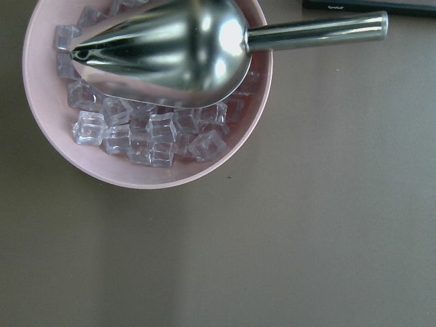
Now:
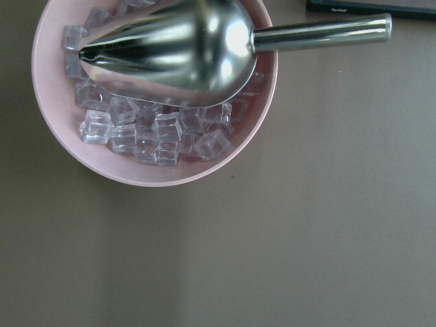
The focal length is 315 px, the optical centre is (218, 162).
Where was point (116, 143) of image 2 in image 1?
[110, 144]
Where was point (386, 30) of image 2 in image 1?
[382, 28]
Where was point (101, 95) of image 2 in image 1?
[94, 96]
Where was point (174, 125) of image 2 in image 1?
[169, 126]
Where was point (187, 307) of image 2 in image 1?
[183, 309]
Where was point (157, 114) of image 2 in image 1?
[151, 115]
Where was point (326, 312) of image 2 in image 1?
[324, 313]
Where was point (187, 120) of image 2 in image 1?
[182, 120]
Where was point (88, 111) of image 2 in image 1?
[81, 112]
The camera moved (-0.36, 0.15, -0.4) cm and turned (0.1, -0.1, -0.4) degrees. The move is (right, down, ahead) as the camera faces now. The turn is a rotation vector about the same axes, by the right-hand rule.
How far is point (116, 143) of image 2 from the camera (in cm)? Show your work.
In image 1: (110, 144)
Lens distortion: small
Corrected for the turn = (110, 144) rotated by (-0.1, 0.1, 0.4) degrees = (111, 144)
Shift in x = 111 - 116 = -5 px, too small to triangulate
Estimated depth ~ 29.9 cm
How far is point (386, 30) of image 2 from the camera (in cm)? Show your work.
In image 1: (382, 28)
Lens distortion: small
Corrected for the turn = (382, 28) rotated by (-0.1, 0.1, 0.4) degrees = (384, 30)
Shift in x = 384 - 386 = -2 px, too small to triangulate
Estimated depth ~ 21.3 cm
